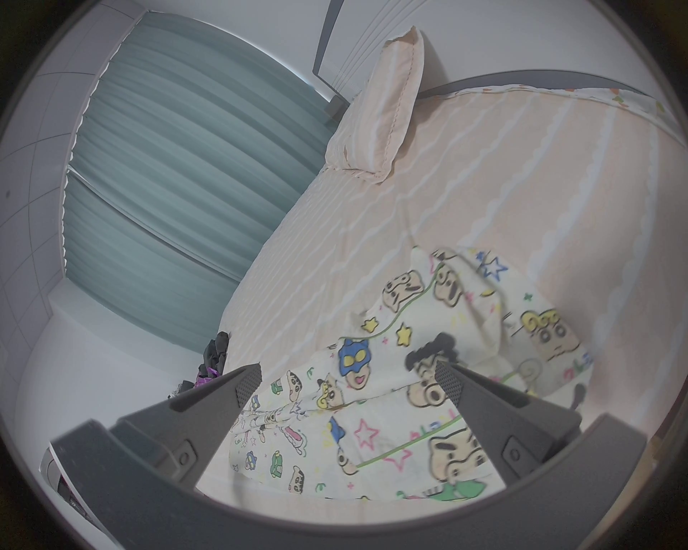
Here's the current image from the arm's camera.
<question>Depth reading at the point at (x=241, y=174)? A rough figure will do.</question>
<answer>123 centimeters.</answer>
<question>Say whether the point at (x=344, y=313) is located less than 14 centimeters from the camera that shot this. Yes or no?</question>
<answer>No.</answer>
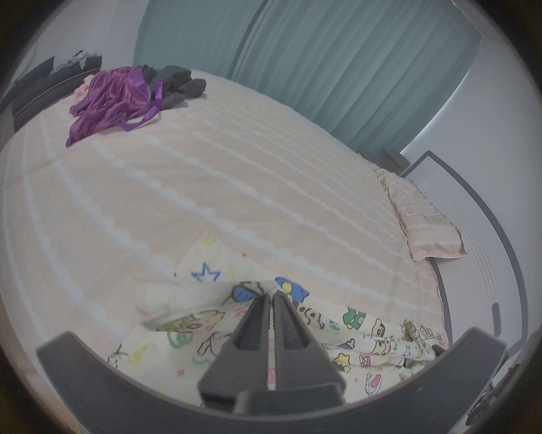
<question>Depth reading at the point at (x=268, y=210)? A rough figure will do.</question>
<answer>22 centimeters.</answer>
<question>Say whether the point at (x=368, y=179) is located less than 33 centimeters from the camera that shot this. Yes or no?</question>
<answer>No.</answer>
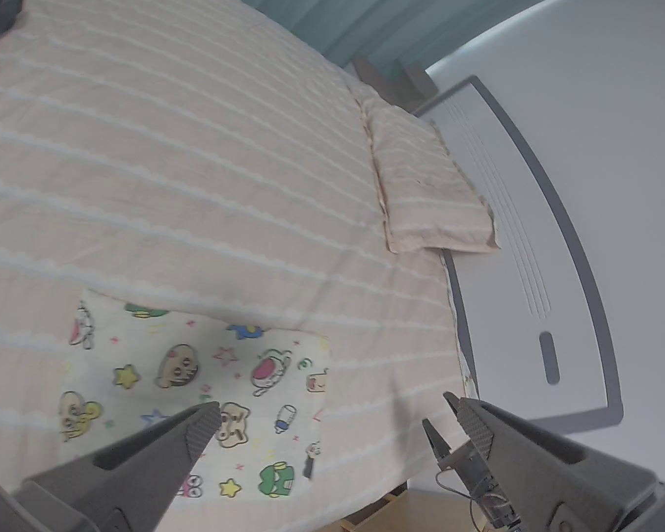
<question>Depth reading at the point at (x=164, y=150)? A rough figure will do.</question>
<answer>32 centimeters.</answer>
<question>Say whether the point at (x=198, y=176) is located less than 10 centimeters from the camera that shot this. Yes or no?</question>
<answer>No.</answer>
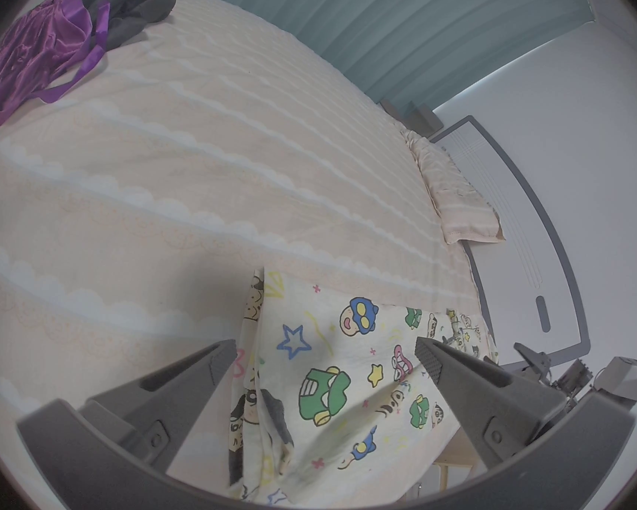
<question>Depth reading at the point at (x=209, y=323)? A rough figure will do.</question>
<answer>11 centimeters.</answer>
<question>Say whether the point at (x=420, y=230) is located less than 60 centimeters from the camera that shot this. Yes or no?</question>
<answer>Yes.</answer>
